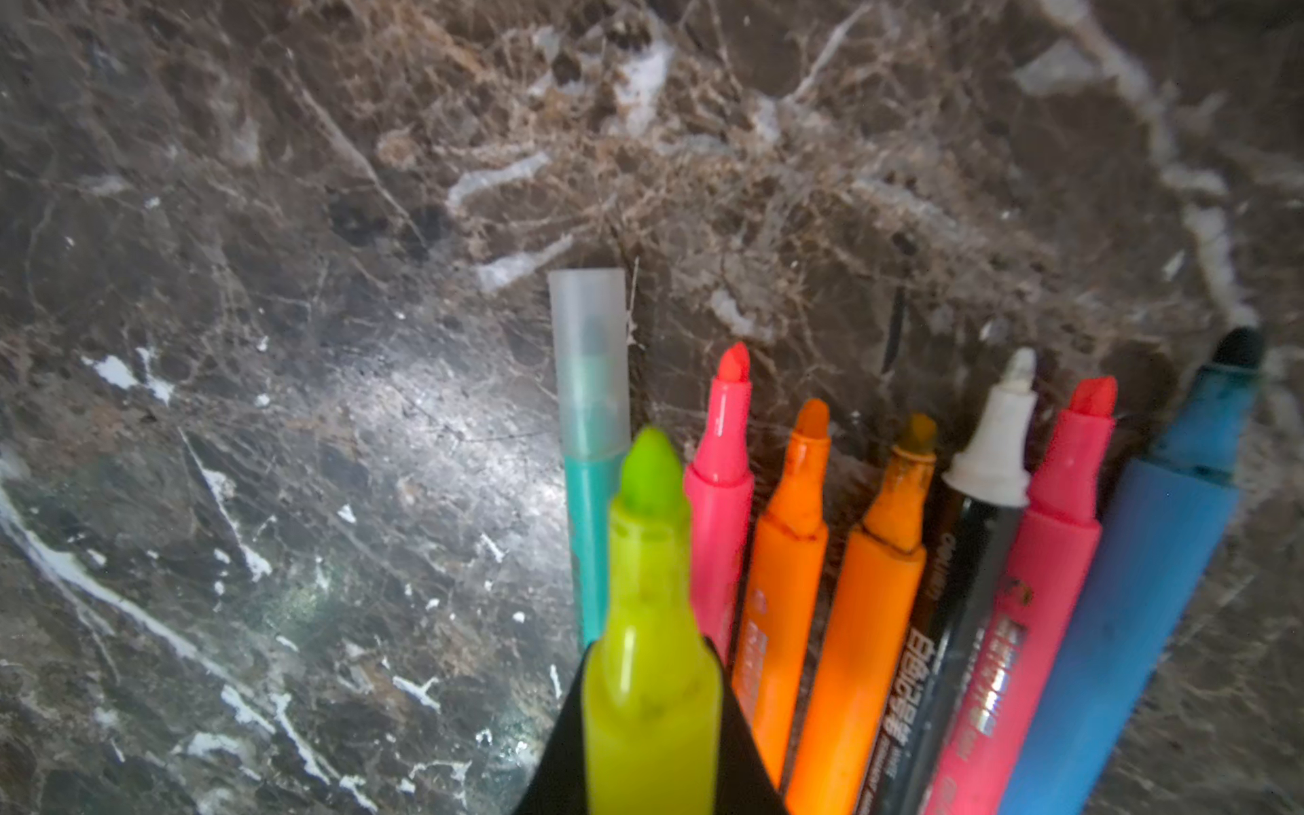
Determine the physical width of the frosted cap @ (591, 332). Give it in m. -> Somewhere near 0.014 meters.
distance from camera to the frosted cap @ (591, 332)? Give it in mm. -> That's 90 millimeters.
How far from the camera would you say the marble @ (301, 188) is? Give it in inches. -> The marble @ (301, 188) sits about 4.0 inches away.
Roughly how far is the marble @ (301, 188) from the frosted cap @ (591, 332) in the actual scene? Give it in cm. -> 7.3 centimeters
